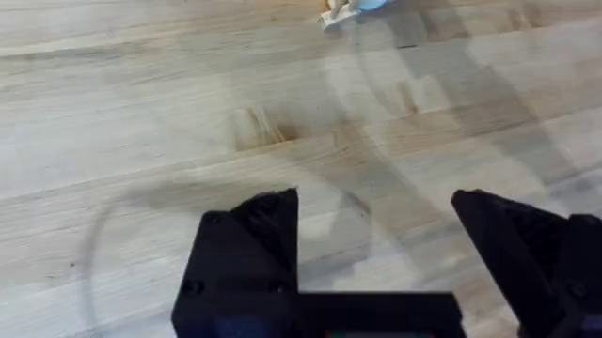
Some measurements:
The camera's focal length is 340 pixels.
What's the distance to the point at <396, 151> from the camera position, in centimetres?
The point at <396, 151> sits about 42.8 cm away.
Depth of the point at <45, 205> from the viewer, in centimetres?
The depth is 32.9 cm.
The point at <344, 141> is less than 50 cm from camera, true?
yep
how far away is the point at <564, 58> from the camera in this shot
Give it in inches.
It's about 20.3 in away.
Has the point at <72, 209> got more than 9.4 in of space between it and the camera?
yep
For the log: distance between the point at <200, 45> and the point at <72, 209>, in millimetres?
The distance is about 216 mm.
